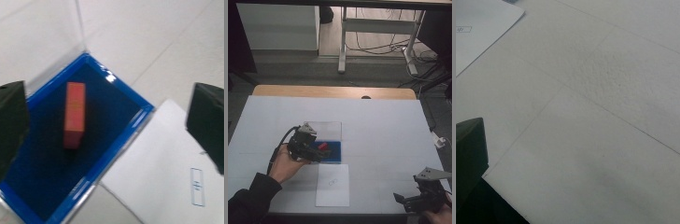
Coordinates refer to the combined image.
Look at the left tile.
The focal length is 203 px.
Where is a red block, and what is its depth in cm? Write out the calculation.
Pixel: (75, 114)
Endpoints: (64, 115), (85, 115)
Span in the image = 85 - 64 = 21 px
Actual span ≈ 1.2 cm
Distance from the camera = focal length × actual span / span in the image = 203 × 1.2 / 21 = 11.6 cm
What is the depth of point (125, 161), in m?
0.168
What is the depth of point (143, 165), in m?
0.169
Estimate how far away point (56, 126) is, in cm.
15.9
